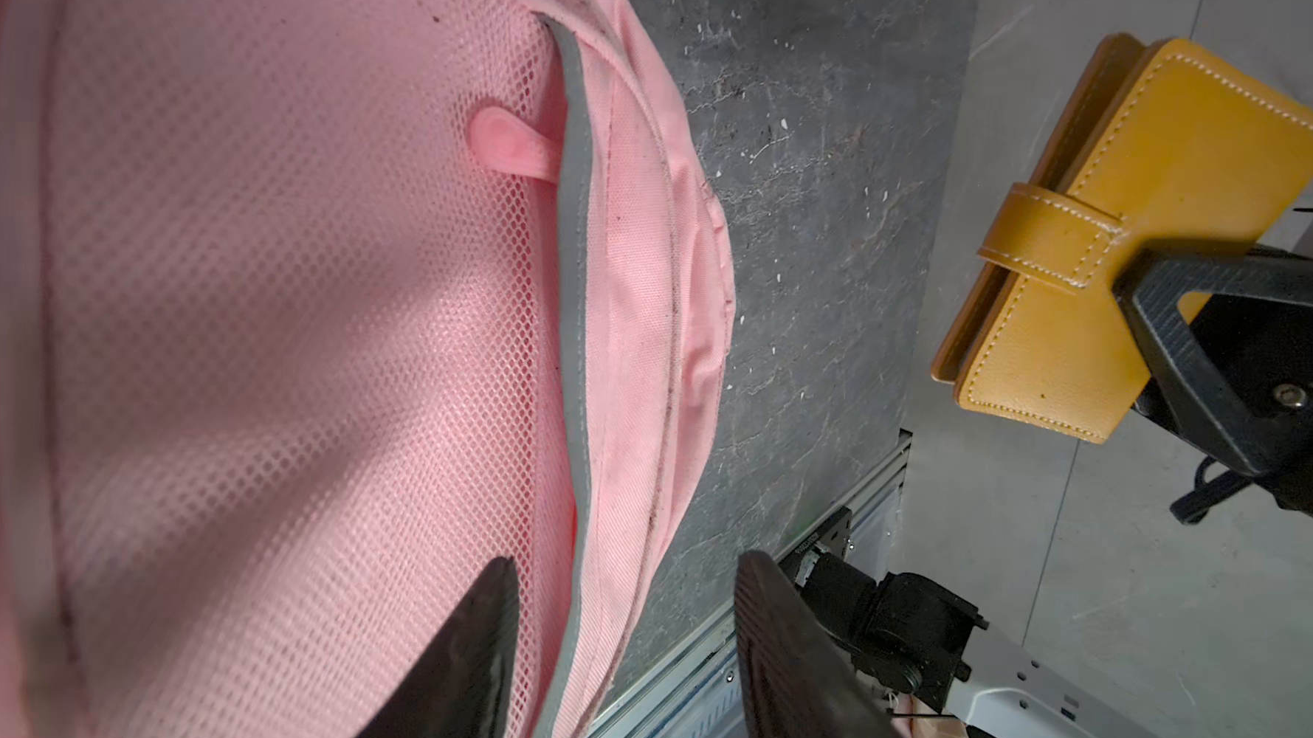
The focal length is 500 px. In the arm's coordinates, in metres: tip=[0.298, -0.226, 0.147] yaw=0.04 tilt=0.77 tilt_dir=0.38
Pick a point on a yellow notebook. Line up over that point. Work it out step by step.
Yellow notebook: pixel (1163, 207)
Spot straight below the gripper: (496, 483)
Gap right in the image ≈ 0.163 m
Gap up in the image ≈ 0.064 m
Image right, in the arm's axes = (cos(yaw), sin(yaw)) = (cos(0.04), sin(0.04)) = (0.999, 0.040)
Image up, in the arm's axes = (-sin(yaw), cos(yaw)) = (-0.040, 0.999)
Move = gap right × image right + gap up × image up = 0.163 × (0.999, 0.040) + 0.064 × (-0.040, 0.999) = (0.160, 0.070) m
Goal = tip + move = (0.298, -0.226) + (0.160, 0.070) = (0.458, -0.156) m
Length of the move = √(0.160² + 0.070²) = 0.175 m
Lined up before the move (within 0.02 m)? 0.175 ≥ 0.02, so no
